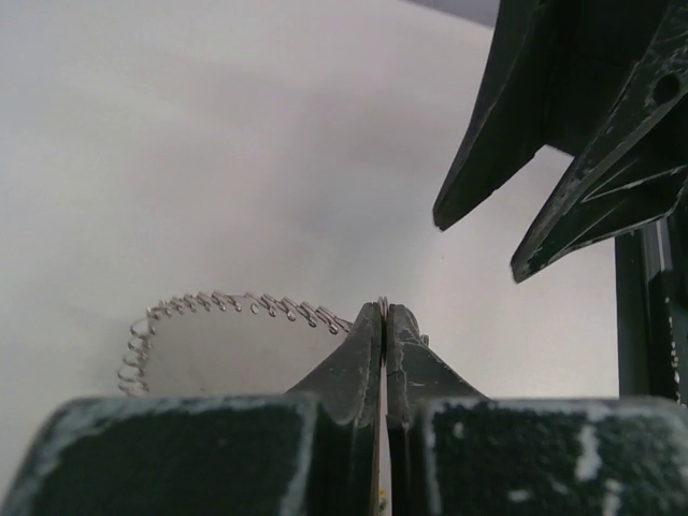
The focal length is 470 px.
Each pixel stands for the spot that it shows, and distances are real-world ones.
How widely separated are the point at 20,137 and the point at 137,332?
206 millimetres

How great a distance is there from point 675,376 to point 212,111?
0.42 m

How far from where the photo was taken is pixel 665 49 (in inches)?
5.38

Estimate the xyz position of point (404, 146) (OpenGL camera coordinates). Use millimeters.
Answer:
(55, 100, -415)

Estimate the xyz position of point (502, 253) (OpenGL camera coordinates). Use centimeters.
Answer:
(12.4, 0.4, -35.2)

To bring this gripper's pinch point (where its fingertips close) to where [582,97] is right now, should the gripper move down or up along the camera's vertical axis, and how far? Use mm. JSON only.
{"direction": "up", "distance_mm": 88}

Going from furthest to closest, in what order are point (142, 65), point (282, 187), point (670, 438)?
1. point (142, 65)
2. point (282, 187)
3. point (670, 438)

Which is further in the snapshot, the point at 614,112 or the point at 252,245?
the point at 252,245

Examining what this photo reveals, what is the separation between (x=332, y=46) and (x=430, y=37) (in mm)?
123

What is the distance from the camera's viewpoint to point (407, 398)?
0.08 metres

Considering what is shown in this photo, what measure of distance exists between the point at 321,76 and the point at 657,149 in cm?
35.9

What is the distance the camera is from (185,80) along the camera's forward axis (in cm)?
44.0

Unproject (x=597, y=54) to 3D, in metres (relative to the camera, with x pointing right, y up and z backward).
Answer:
(0.102, 0.082, -0.177)

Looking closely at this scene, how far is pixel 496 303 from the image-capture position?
12.75 inches

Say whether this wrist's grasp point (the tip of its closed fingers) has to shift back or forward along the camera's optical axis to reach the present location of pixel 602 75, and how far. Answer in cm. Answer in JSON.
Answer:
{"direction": "forward", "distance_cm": 3.0}

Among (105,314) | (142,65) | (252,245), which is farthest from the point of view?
(142,65)

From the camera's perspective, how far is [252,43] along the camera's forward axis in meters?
0.49

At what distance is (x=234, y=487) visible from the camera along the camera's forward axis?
3.1 centimetres

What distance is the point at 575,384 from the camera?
0.29 m

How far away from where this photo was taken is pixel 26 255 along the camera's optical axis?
1.044ft

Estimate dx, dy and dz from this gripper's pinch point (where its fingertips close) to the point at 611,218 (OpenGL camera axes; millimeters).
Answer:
(94, 34, -28)

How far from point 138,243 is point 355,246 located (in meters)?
0.15

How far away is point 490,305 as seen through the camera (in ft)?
1.06

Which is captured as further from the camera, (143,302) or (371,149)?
(371,149)

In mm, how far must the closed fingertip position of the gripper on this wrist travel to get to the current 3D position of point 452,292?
189

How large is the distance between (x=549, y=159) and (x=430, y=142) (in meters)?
0.12

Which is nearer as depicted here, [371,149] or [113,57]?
[371,149]
